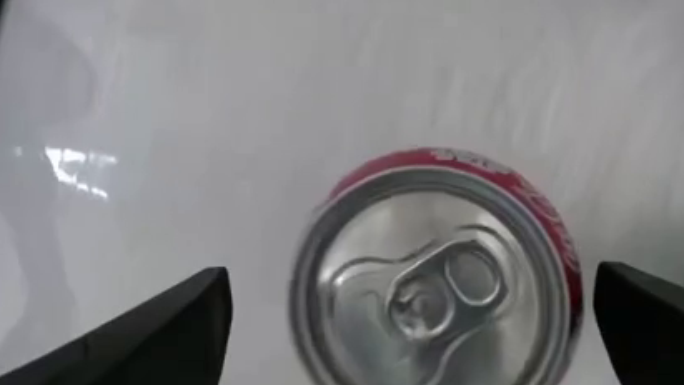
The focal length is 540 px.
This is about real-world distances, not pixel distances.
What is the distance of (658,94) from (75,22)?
0.276 m

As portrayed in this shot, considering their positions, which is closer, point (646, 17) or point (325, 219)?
point (325, 219)

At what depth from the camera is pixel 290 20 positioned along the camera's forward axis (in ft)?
0.829

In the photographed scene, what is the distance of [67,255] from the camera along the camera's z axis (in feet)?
0.904

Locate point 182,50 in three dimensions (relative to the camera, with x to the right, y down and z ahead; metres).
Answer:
(-0.077, -0.068, 0.266)

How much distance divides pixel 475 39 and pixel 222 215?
13.8 centimetres

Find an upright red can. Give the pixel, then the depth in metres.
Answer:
(435,295), 0.103 metres

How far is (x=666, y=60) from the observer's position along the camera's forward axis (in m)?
0.210

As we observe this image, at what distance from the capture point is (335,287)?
0.108 metres

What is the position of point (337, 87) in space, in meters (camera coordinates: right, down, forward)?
(-0.002, -0.047, 0.245)

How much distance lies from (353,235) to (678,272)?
16.3 cm

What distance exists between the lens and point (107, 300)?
0.879ft

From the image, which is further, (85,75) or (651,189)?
(85,75)

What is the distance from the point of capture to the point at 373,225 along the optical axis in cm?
10.6

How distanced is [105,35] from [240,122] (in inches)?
3.46

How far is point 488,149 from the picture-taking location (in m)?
0.226

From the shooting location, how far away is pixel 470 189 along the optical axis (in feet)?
0.338

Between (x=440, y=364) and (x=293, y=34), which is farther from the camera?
(x=293, y=34)
